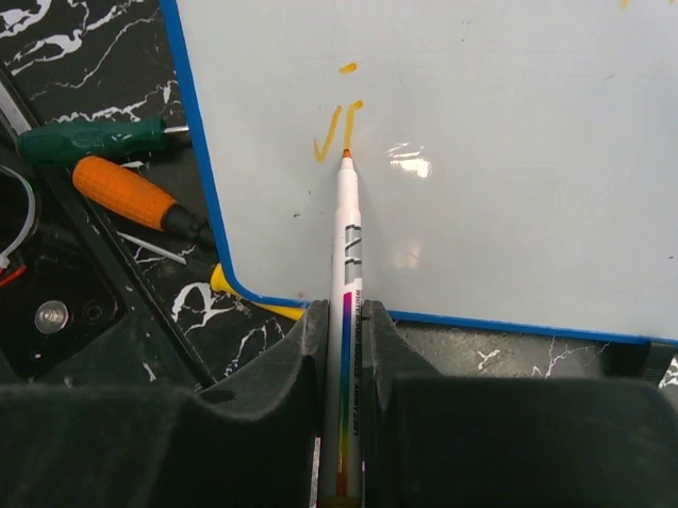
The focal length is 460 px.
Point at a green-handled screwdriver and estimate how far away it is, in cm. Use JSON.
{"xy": [54, 145], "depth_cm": 27.5}
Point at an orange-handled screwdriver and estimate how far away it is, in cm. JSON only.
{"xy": [114, 185], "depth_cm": 26.8}
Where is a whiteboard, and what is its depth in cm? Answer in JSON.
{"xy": [586, 140], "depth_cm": 17.2}
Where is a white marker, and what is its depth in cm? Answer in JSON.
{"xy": [340, 454], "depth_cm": 9.3}
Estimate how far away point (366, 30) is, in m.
0.15
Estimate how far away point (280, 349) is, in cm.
9.9
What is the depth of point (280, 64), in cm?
16.5
